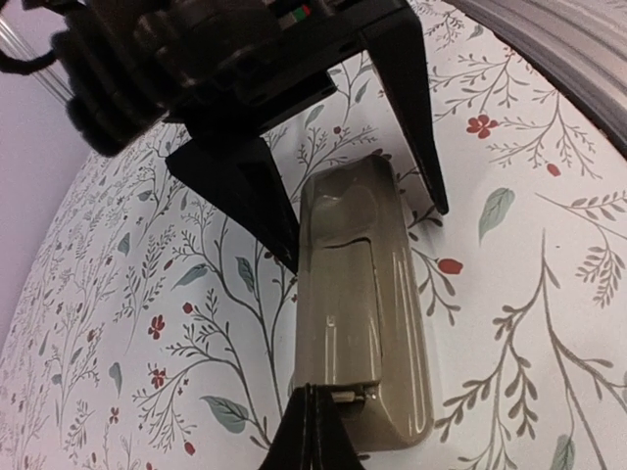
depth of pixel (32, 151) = 50.7 cm.
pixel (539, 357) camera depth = 9.2 cm.
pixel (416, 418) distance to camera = 8.9 cm.
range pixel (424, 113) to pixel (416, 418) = 10.1 cm.
